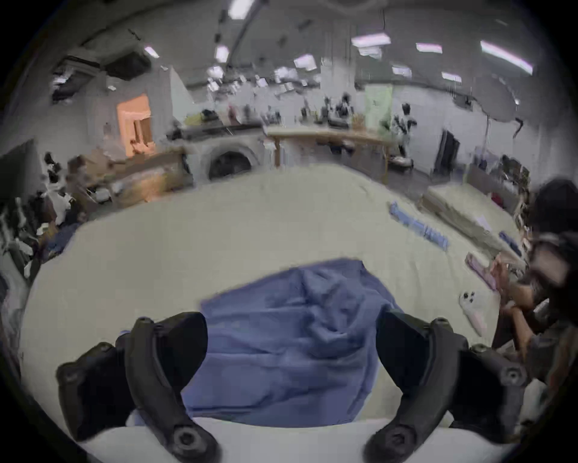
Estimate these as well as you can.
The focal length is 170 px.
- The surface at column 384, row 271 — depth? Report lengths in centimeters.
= 36.2
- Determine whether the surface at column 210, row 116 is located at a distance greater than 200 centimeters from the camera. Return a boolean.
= true
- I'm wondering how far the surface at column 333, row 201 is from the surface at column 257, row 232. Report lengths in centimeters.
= 31.8
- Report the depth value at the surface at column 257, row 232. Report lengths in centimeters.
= 46.7
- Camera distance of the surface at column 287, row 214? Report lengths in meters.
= 0.539
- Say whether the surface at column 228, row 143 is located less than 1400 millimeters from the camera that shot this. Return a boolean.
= true
